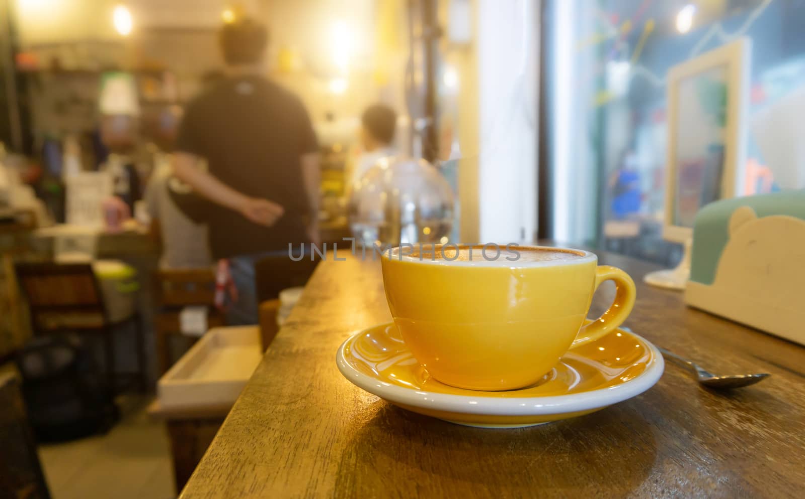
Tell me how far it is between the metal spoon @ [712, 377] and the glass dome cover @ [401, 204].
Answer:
approximately 0.576 meters
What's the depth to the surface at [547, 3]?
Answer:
approximately 1.090 meters
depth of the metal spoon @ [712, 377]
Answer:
approximately 0.320 meters
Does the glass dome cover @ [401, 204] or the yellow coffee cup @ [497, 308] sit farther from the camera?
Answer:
the glass dome cover
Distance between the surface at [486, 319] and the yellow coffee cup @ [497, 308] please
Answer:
approximately 0.008 meters
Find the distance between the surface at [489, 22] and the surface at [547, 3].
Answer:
approximately 0.118 meters
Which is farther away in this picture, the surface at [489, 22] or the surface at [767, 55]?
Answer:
the surface at [489, 22]
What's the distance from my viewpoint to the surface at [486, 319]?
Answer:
approximately 0.282 meters
